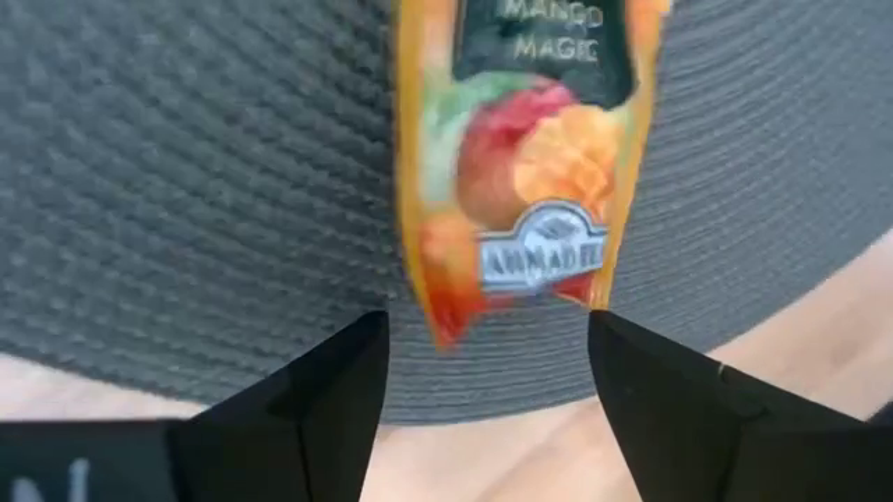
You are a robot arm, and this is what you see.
Before approaching the tea sachet seen at (523,183), the arm must first move 4 millimetres to the right and 39 millimetres up.
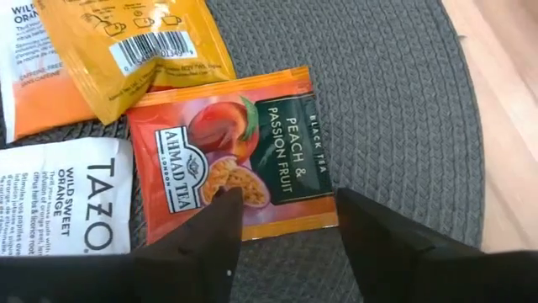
Before approaching the yellow sachet seen at (135,45), the arm must first move 62 millimetres to the left and 58 millimetres up.
